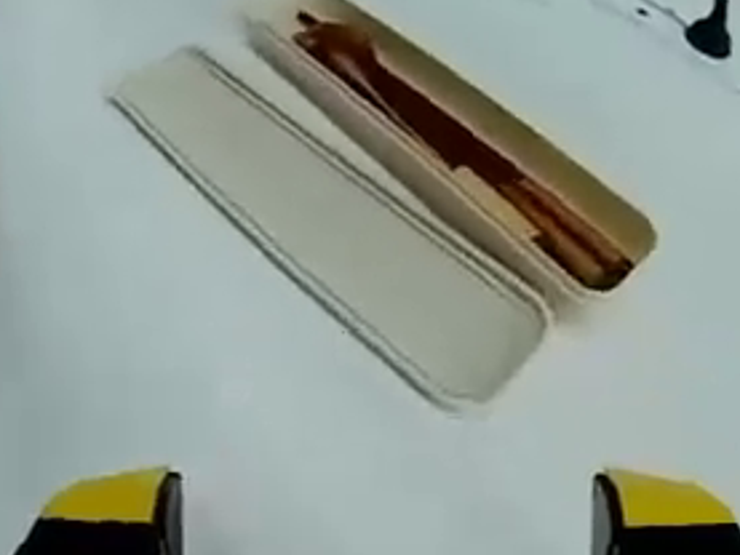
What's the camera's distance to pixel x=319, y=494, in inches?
6.7
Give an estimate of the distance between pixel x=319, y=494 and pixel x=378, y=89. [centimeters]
18.6
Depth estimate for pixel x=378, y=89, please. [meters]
0.262
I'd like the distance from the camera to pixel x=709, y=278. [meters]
0.221
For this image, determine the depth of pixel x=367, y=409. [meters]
0.187
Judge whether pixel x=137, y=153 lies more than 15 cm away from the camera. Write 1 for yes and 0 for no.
1
